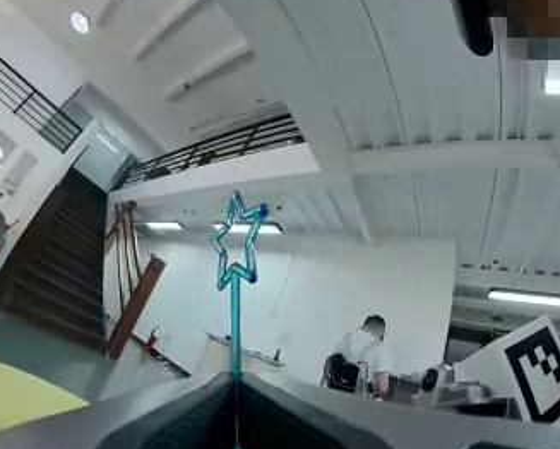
- depth reading for pixel [283, 271] (feet): 10.8
- viewer distance to pixel [216, 338] (feet): 8.7
- pixel [451, 263] camera range (feet): 7.9
